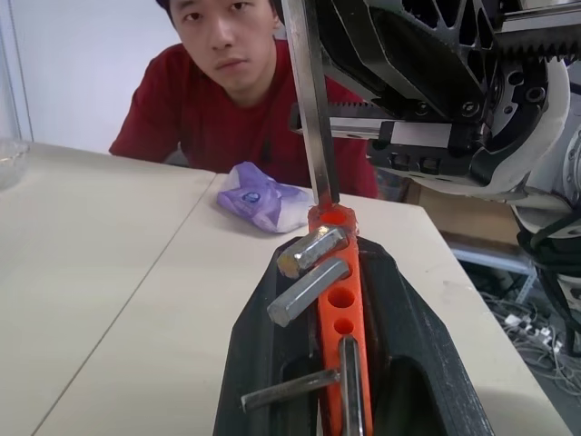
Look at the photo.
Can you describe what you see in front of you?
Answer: A person in a red top is behind a pale table, looking towards the camera. In the foreground is an orange-red holder with holes and several metal keys in it, and a purple and white item lies on the table behind it. Black and white machinery is at the upper right, with cables on the floor below.
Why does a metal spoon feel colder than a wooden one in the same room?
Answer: Metal conducts heat away from your hand faster than wood does.
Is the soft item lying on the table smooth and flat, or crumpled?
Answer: Crumpled
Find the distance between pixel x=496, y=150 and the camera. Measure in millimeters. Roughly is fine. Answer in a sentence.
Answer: Measured from the camera, pixel x=496, y=150 is 122 millimetres away.
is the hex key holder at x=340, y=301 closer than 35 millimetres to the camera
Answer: no
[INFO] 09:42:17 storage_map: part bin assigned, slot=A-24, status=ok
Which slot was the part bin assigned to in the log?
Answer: A-24
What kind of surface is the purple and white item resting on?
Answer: A pale, cream-coloured tabletop
